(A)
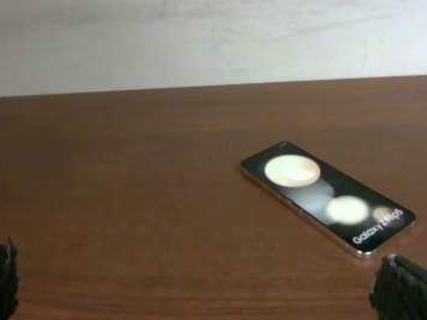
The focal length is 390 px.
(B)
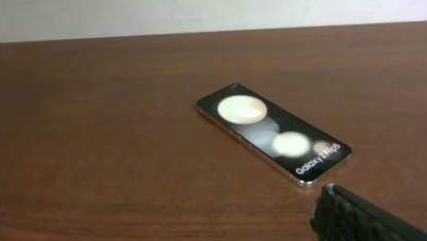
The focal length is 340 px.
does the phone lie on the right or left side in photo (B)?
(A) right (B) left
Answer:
A
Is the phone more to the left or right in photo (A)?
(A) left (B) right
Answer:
B
